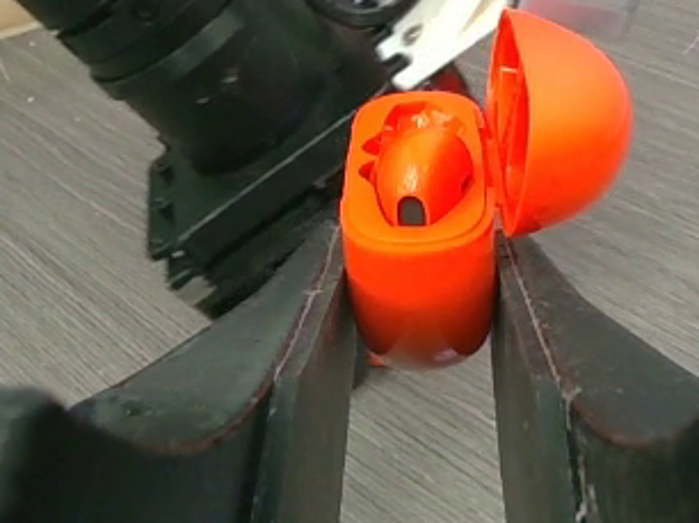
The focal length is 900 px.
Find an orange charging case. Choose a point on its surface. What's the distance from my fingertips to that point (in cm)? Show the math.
Where the fingertips would meet: pixel (422, 245), depth ≈ 14.9 cm
Orange charging case: pixel (444, 167), depth ≈ 11.8 cm
Forward = object depth - fingertip depth = 11.8 - 14.9 = -3.1 cm
Right of the fingertips ≈ 0.3 cm
Down from the fingertips ≈ -1.4 cm
Total distance = sqrt(forward^2 + right^2 + down^2) = sqrt((-3.1)^2 + 0.3^2 + (-1.4)^2) = 3.4 cm
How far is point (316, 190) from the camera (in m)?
0.24
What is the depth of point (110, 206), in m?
0.39
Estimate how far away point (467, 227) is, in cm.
11.2
